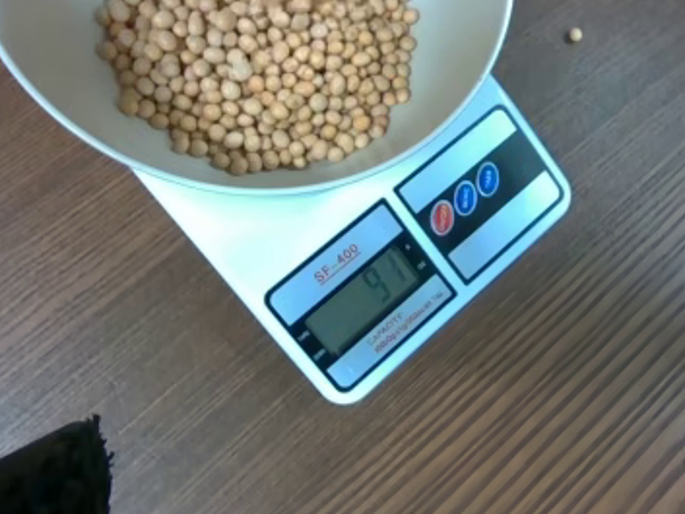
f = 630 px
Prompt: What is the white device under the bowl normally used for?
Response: It is normally used for weighing food and ingredients.

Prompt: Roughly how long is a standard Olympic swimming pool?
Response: A standard Olympic swimming pool is 50 metres long.

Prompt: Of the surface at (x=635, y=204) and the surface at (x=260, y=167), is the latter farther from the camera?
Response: No.

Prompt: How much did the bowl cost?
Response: Can't tell from the photo.

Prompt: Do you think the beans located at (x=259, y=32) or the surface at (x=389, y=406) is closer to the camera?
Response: The beans located at (x=259, y=32).

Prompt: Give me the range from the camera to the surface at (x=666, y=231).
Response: Approximately 0.311 m.

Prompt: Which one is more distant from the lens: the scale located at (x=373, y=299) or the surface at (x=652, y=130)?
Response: The surface at (x=652, y=130).

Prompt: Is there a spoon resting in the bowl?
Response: No, there is no spoon in the bowl.

